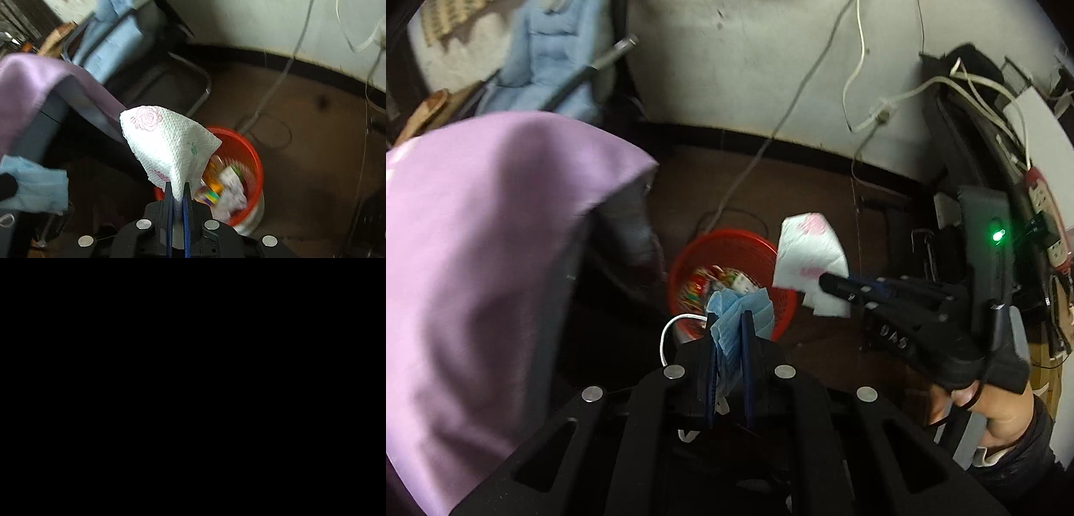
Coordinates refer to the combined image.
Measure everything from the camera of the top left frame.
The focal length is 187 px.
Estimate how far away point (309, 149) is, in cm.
63.9
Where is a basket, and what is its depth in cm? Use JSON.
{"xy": [249, 153], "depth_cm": 33.2}
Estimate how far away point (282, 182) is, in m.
0.641
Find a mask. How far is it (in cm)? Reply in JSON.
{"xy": [34, 189], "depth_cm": 9.6}
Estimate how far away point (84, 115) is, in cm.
23.2
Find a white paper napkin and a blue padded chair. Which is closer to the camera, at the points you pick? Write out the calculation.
White paper napkin: pixel (167, 138), depth: about 11.1 cm
Blue padded chair: pixel (112, 22), depth: about 43.0 cm
Depths: 11.1 < 43.0
Answer: white paper napkin
